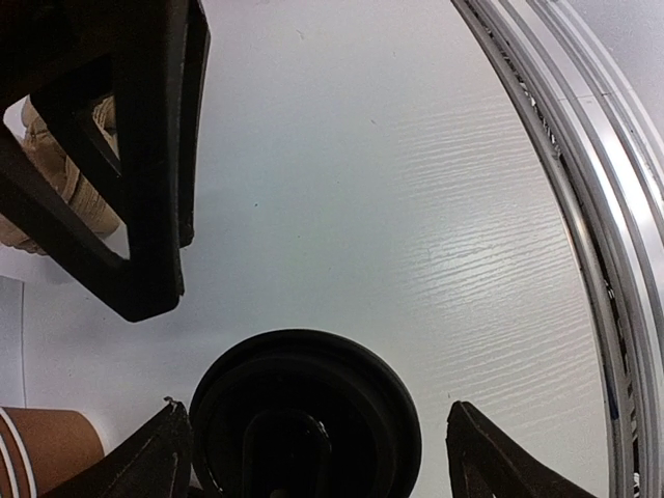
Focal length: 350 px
The distance from the camera to the black lid at [306, 414] is 10.4 cm.
Measured from the camera, the point at [453, 368] is 19.0 cm away.
The direct distance between the point at [123, 425] and the black lid at [306, 414] works out to 20.4 cm.
